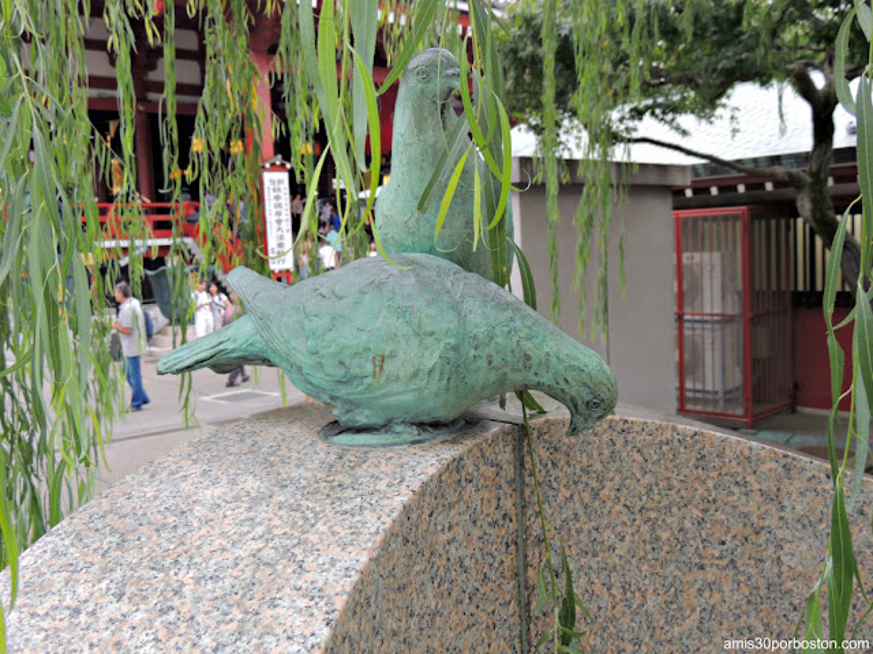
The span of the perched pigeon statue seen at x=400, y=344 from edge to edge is 13.1 centimeters.
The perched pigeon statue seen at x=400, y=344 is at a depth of 86.7 centimeters.
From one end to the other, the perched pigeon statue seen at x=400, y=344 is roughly 33.0 centimeters.
